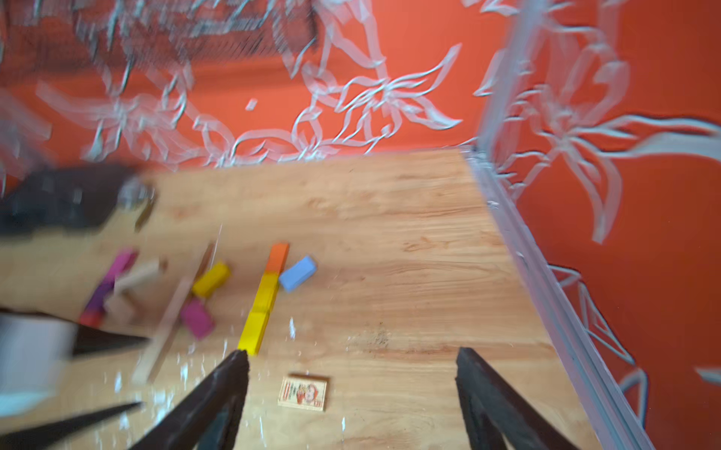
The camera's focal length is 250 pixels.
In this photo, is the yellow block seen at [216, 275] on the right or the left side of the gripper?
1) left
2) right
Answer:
1)
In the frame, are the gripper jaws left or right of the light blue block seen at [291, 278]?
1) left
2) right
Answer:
2)
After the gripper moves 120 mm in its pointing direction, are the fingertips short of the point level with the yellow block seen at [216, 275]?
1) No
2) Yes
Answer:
2)
